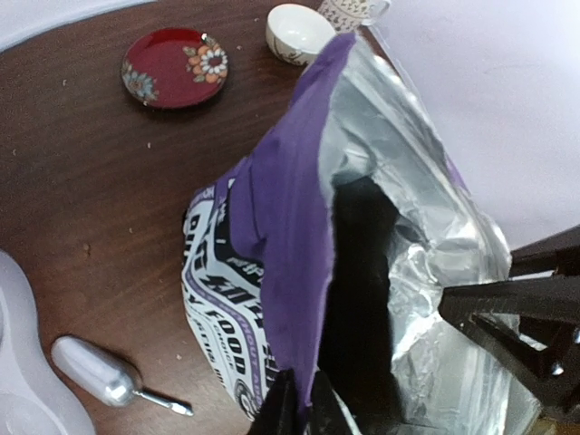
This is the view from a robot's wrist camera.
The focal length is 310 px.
dist the point at (119,120) to the point at (66,419)?
A. 37.4 cm
B. 20.4 cm
A.
From this vantage point, how far off is the point at (66,419)?
A. 43.8 cm
B. 86.6 cm
C. 22.1 cm
D. 11.2 cm
C.
What's the camera depth reading for the point at (466,233)?
A. 6.8 cm
B. 13.0 cm
B.
